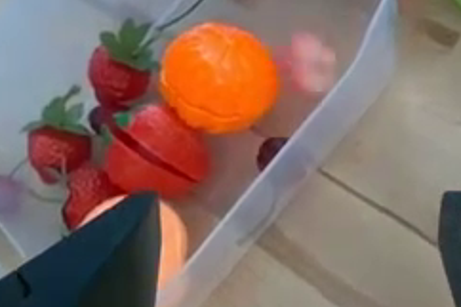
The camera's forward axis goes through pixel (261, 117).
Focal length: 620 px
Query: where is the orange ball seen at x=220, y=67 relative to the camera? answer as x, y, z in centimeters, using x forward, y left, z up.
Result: 26.3, 1.7, 2.0
